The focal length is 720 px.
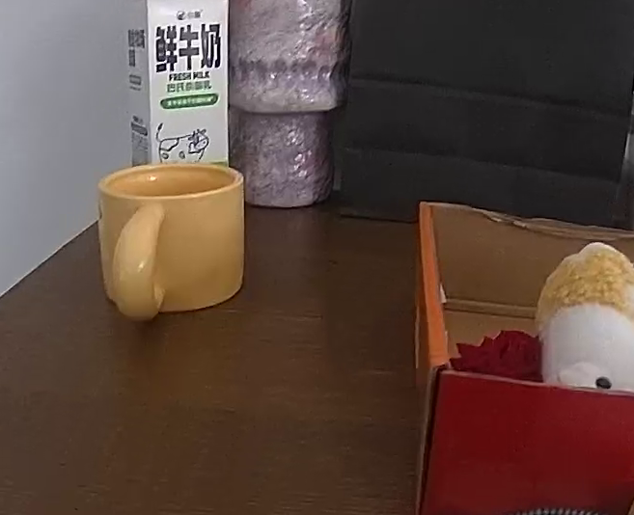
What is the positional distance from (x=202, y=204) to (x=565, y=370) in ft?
0.788

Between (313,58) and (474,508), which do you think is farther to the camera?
(313,58)

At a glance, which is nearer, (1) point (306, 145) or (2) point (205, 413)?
(2) point (205, 413)

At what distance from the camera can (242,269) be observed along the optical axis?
20.79 inches

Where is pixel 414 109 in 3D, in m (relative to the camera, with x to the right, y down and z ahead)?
(0.086, -0.135, 0.638)

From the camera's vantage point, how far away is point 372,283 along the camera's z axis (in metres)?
0.511

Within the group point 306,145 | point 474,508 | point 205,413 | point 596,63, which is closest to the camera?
point 474,508

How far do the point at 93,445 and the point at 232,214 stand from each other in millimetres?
190

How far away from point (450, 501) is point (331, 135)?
480 millimetres

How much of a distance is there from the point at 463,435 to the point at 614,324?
107 millimetres

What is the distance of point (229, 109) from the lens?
68.4 cm

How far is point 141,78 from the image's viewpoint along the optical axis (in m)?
0.599

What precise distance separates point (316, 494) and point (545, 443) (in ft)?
0.328

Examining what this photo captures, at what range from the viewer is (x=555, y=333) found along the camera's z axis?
31.3cm

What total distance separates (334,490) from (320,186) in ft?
1.434

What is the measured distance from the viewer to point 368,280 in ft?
1.693

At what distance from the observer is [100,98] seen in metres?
0.784

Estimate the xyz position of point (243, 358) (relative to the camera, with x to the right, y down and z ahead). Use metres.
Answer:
(-0.041, 0.056, 0.399)

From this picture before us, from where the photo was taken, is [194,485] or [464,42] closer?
[194,485]

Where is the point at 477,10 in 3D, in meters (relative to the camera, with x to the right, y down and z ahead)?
(0.137, -0.223, 0.603)

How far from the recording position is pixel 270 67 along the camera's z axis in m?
0.628

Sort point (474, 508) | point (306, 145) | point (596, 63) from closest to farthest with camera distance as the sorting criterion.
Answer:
point (474, 508) < point (596, 63) < point (306, 145)

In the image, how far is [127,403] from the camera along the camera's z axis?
35.0 cm
